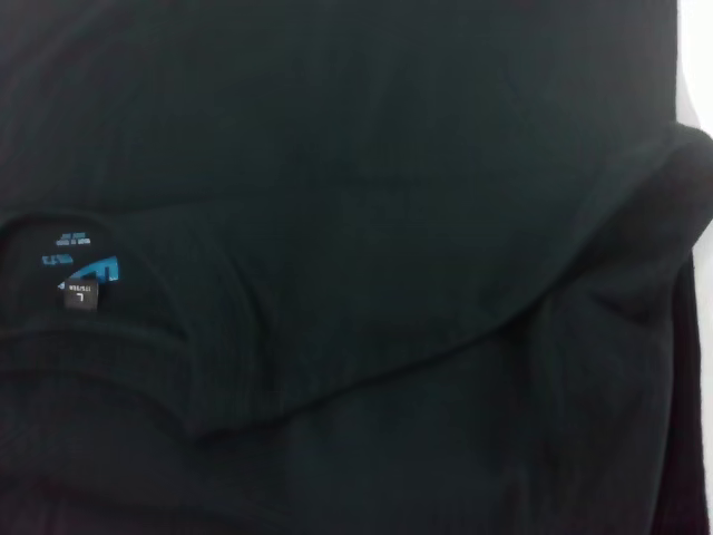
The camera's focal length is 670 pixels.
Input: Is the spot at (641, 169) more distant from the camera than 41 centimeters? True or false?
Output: False.
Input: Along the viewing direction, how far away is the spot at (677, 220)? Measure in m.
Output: It's roughly 0.229 meters from the lens.
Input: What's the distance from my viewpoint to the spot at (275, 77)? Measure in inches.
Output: About 13.0 inches.
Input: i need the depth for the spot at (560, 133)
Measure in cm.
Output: Somewhere near 26.2 centimeters.
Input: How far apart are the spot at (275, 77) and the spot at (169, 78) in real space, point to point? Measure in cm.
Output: Straight line: 6.6 centimeters.
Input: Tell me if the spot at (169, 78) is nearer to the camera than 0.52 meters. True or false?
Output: True.
